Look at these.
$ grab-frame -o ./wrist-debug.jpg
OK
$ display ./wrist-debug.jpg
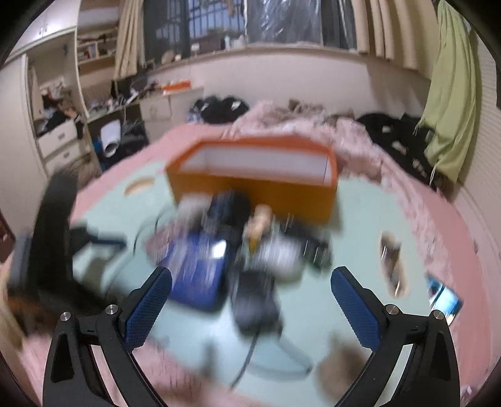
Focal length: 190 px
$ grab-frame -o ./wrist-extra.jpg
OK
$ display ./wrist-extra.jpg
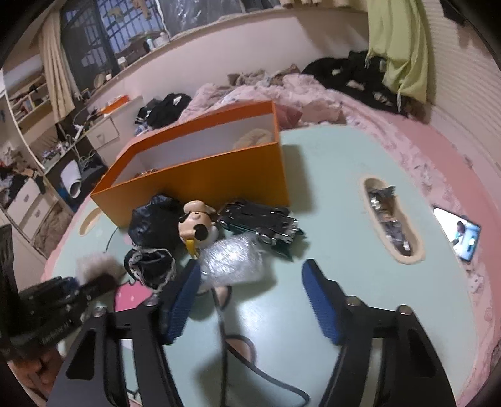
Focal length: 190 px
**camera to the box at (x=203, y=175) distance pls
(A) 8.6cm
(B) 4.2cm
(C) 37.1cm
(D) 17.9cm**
(D) 17.9cm

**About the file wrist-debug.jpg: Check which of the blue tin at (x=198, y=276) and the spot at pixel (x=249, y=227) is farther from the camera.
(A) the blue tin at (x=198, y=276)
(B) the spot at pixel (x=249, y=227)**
(B) the spot at pixel (x=249, y=227)

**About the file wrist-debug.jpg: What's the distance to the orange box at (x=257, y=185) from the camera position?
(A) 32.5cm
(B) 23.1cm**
(B) 23.1cm

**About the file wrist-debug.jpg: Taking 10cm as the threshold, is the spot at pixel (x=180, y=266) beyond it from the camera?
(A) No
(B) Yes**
(B) Yes

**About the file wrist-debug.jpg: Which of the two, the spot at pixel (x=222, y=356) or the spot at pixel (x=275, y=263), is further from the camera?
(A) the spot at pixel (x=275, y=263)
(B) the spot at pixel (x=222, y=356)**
(A) the spot at pixel (x=275, y=263)

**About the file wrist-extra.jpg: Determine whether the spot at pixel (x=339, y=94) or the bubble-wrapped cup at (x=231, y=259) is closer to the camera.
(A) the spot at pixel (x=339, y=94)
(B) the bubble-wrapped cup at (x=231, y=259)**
(B) the bubble-wrapped cup at (x=231, y=259)

